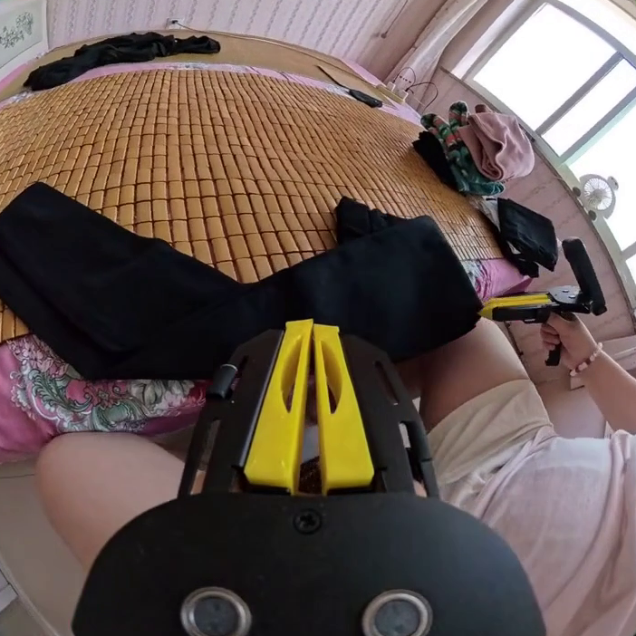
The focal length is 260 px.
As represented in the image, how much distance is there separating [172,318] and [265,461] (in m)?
0.234

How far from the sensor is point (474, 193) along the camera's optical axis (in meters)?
0.801

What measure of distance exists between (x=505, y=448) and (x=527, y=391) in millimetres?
113

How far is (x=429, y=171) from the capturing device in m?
0.760

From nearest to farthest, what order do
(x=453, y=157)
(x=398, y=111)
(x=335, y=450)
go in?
(x=335, y=450), (x=453, y=157), (x=398, y=111)

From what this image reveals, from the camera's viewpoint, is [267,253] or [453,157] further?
[453,157]

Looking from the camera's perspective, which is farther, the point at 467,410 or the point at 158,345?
the point at 467,410

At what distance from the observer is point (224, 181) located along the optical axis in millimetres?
366

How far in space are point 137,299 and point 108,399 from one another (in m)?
0.115

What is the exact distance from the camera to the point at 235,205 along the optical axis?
1.170ft

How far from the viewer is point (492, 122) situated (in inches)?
22.99

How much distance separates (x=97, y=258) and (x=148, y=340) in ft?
0.372

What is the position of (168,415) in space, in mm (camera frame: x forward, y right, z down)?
(258, -177, 115)

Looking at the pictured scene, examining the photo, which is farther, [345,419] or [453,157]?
[453,157]

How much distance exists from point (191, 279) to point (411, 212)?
515 mm

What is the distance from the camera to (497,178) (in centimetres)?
62.5

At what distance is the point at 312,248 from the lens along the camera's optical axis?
0.379 metres

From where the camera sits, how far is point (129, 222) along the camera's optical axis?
0.271m

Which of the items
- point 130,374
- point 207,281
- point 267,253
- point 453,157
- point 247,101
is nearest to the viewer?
point 130,374

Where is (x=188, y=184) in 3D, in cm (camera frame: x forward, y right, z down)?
(33.5, -20.0, -20.8)

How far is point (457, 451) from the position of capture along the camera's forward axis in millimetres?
268

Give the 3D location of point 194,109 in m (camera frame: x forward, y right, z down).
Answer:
(0.430, -0.286, -0.485)

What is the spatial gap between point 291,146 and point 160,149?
11.15 inches
